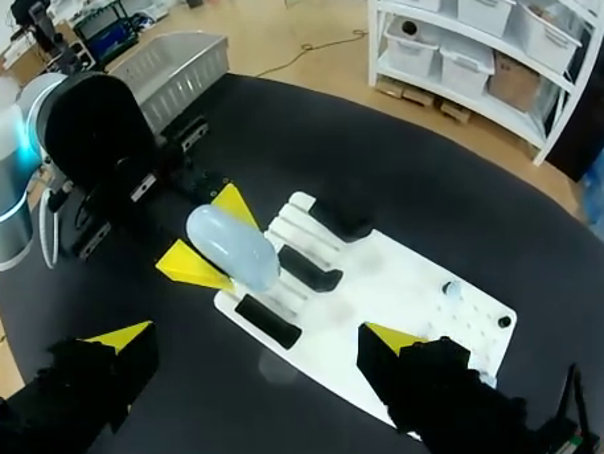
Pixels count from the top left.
the surface at 379,223 z distance from camera (cm): 29.8
lens-to-case located at 234,248 distance (cm): 11.9
nearer item, the surface at 477,134 vs the surface at 483,303: surface at 483,303
the surface at 254,213 or the surface at 411,117 nearer camera: surface at 254,213
spatial distance the surface at 254,213 to the case located at 234,248 (cm): 20.3
